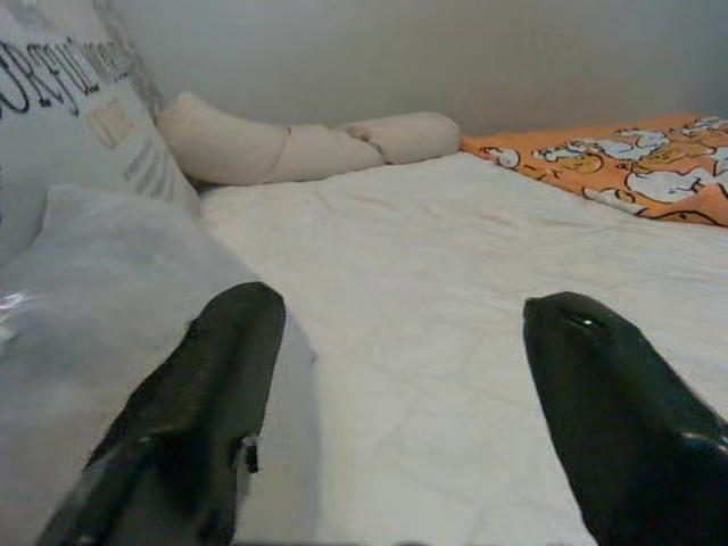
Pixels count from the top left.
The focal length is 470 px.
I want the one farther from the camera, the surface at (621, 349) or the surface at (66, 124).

The surface at (66, 124).

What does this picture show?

A view between two dark gripper fingers of a bed with a white cover, with pillows on the left, a beige roll-shaped cushion at the back and a patterned cloth on the right.

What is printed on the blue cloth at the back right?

The cloth is orange, with white cartoon animals.

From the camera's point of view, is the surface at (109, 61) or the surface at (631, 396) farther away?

The surface at (109, 61).

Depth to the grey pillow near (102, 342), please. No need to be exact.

Approximately 19 centimeters.

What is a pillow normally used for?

It supports a person's head while they rest or sleep.

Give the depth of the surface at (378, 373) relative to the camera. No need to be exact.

Approximately 47 centimeters.

